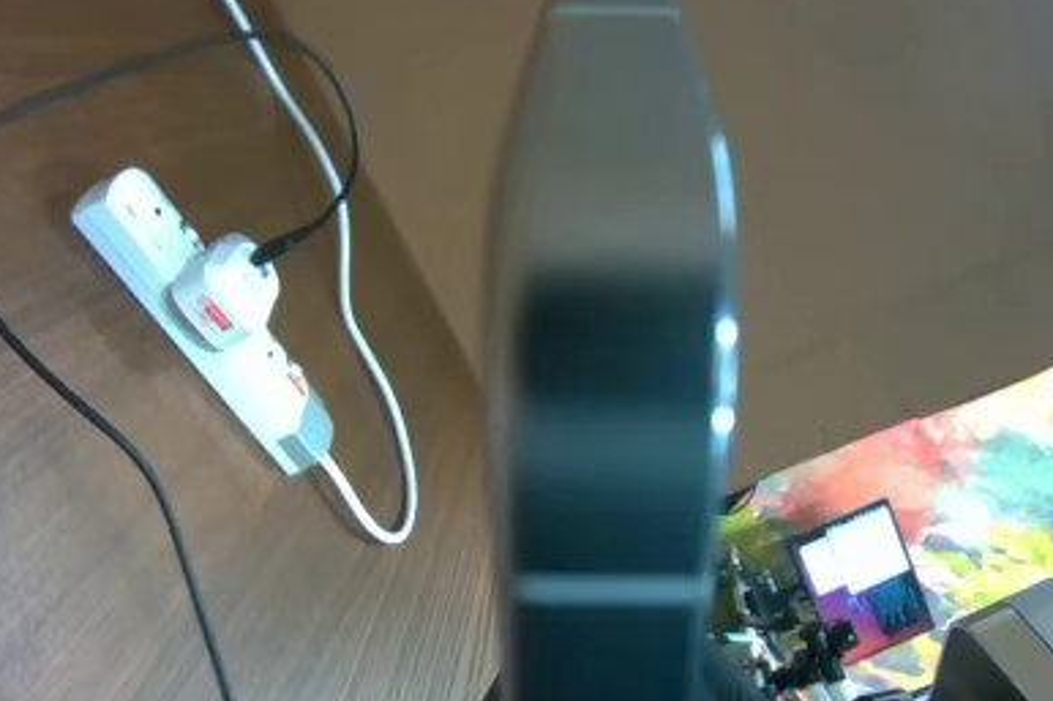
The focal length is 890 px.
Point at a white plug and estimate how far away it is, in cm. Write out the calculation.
Position in the image: (227, 287)
Edges: (200, 255), (257, 331)
Span in pixels = √((257 − 200)² + (331 − 255)²) = 95 px
True span ≈ 5.1 cm
Depth = focal length × true span ÷ span in pixels = 890 × 5.1 ÷ 95 = 47.8 cm
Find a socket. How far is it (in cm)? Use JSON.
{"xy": [143, 238], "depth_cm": 47.5}
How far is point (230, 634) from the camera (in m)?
0.462
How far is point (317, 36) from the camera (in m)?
0.846
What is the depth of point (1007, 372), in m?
0.980
